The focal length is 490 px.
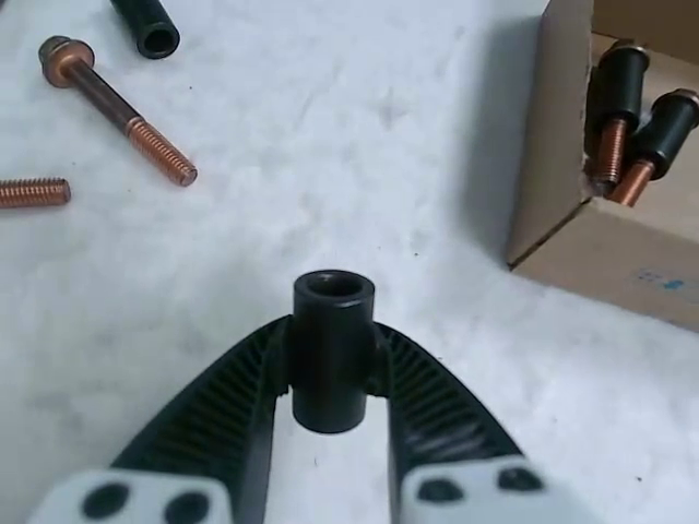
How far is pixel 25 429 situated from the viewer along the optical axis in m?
0.148

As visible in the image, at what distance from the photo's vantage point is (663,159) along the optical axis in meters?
0.191

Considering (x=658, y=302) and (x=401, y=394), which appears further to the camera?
(x=658, y=302)

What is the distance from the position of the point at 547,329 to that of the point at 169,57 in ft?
0.604

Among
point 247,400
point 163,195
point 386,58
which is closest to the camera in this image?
point 247,400

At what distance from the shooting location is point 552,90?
0.620ft

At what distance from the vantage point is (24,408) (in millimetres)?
150

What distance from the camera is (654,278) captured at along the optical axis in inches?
6.10

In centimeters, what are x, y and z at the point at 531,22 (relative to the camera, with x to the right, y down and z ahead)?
(8.6, -10.7, 23.1)

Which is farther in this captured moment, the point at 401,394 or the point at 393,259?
the point at 393,259

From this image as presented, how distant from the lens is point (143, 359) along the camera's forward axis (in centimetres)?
15.8

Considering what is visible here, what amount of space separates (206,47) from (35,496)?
177mm

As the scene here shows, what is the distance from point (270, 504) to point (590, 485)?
3.84 inches

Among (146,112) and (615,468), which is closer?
(615,468)

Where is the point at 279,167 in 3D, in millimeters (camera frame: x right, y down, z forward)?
(-25, -33, 191)

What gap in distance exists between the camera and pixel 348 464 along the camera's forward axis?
0.151m

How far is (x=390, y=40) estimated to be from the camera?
0.221m

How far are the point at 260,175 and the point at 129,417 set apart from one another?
0.094 m

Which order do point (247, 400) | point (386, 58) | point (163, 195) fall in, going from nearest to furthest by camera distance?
point (247, 400)
point (163, 195)
point (386, 58)

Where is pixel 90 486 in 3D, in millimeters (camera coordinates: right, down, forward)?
(-38, 35, 75)

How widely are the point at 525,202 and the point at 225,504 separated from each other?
146mm

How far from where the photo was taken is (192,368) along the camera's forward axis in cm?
15.8

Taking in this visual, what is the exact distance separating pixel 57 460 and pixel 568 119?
19.0cm
